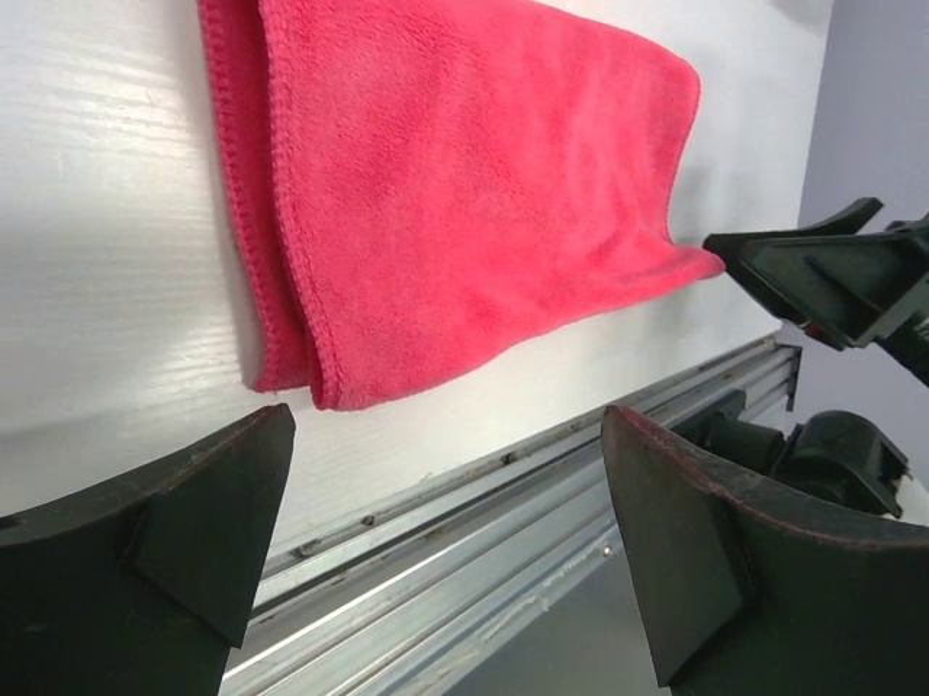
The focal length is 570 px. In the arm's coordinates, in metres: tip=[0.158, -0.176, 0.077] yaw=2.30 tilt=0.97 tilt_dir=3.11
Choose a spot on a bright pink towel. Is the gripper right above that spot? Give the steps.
Bright pink towel: at (450, 167)
Spot straight below the gripper: (327, 375)
Error right in the image ≈ 0.068 m
Error up in the image ≈ 0.070 m
Image right, in the arm's axes = (cos(yaw), sin(yaw)) = (cos(2.30), sin(2.30)) = (-0.666, 0.746)
Image up, in the arm's axes = (-sin(yaw), cos(yaw)) = (-0.746, -0.666)
Move = error right × image right + error up × image up = 0.068 × (-0.666, 0.746) + 0.070 × (-0.746, -0.666) = (-0.098, 0.004) m
Goal = tip + move = (0.158, -0.176) + (-0.098, 0.004) = (0.060, -0.172) m
Distance to move = √((-0.098)² + 0.004²) = 0.098 m
Lined up (within 0.02 m)? 0.098 ≥ 0.02, so no
